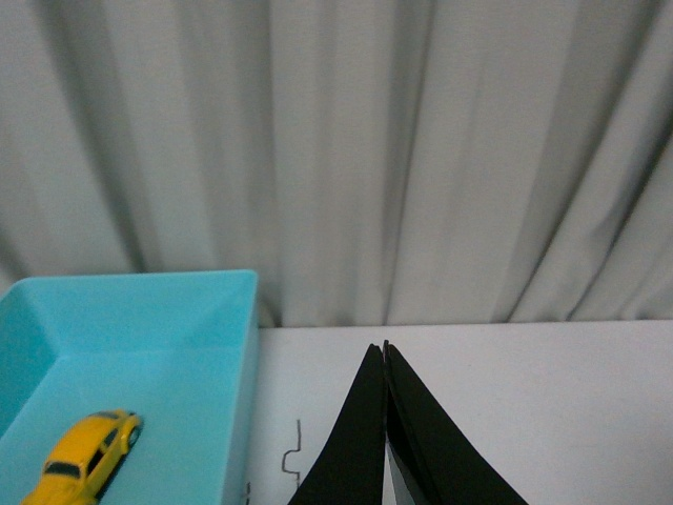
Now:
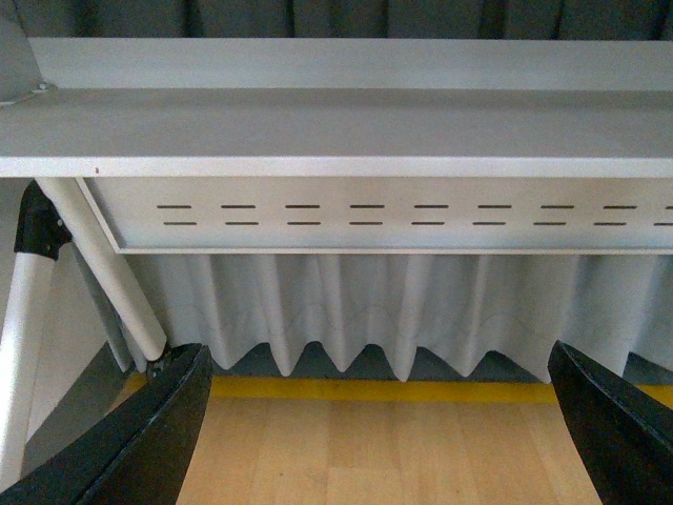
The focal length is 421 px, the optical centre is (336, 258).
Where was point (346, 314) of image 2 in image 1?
hidden
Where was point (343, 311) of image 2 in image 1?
hidden
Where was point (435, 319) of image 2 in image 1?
hidden
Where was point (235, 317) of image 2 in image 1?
hidden
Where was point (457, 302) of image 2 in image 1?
hidden
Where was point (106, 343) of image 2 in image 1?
hidden
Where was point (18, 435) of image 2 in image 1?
out of view
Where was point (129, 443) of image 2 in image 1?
on the gripper
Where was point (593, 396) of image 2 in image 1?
on the gripper
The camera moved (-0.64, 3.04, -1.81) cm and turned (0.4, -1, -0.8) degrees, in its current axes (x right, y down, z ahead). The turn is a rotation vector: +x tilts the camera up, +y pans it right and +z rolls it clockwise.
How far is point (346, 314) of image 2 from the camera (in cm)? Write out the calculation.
Same point in image 1: hidden, so can't triangulate
Estimated depth: about 71.8 cm
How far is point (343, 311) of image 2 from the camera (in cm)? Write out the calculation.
Same point in image 1: hidden, so can't triangulate
Estimated depth: about 70.8 cm
